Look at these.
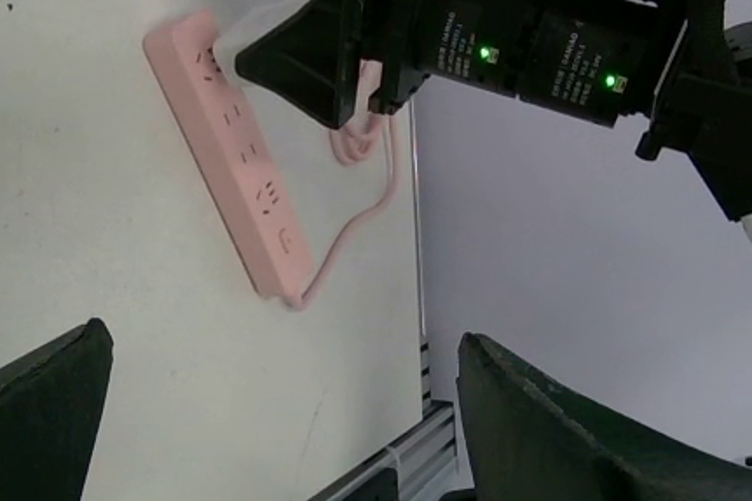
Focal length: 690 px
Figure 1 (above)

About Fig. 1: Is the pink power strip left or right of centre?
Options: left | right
left
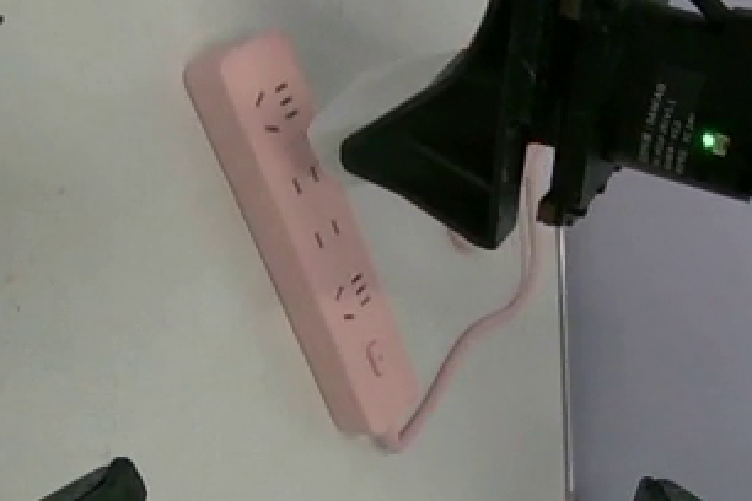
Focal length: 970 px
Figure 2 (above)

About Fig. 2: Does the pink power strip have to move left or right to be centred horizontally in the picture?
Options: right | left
right
